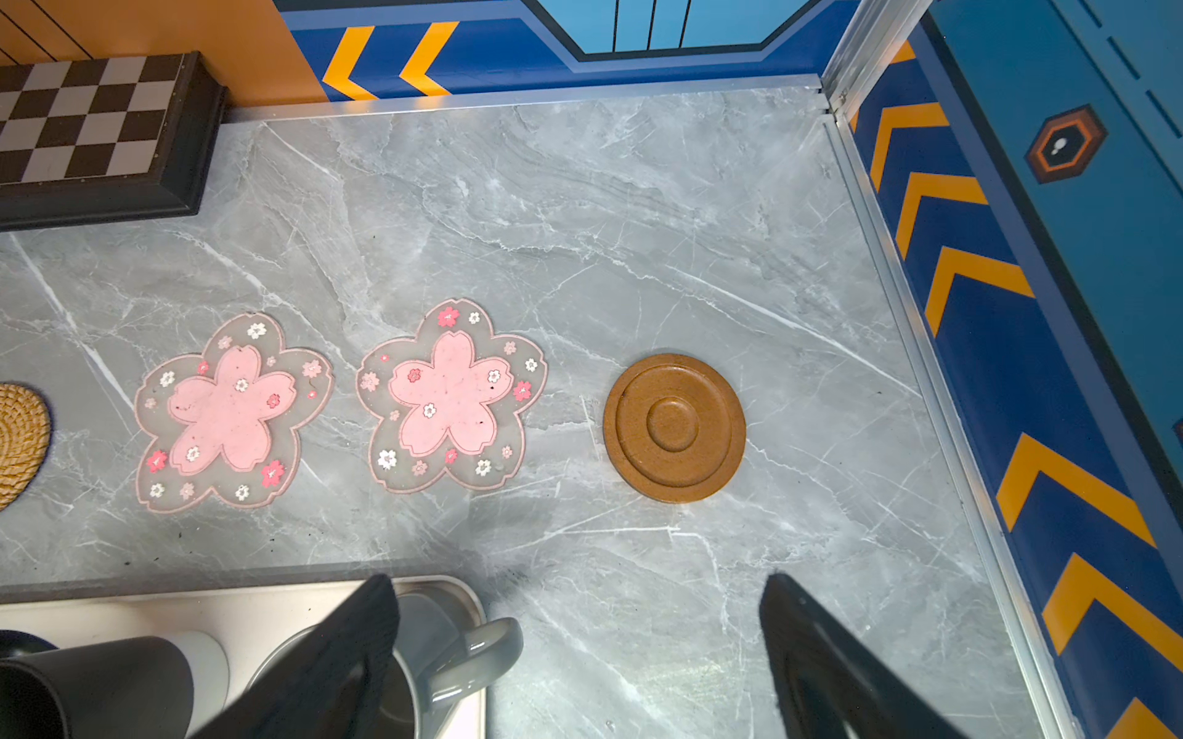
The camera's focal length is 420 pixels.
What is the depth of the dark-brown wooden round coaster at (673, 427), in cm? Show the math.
Real size ≈ 10.7 cm
Edges: (674, 355), (674, 502)
Apparent size = 502 - 355 = 147 px
Depth = focal length · real size / apparent size = 420 · 10.7 / 147 = 30.6 cm
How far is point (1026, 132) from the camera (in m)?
0.316
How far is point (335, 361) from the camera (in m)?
0.349
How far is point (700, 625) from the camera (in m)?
0.286
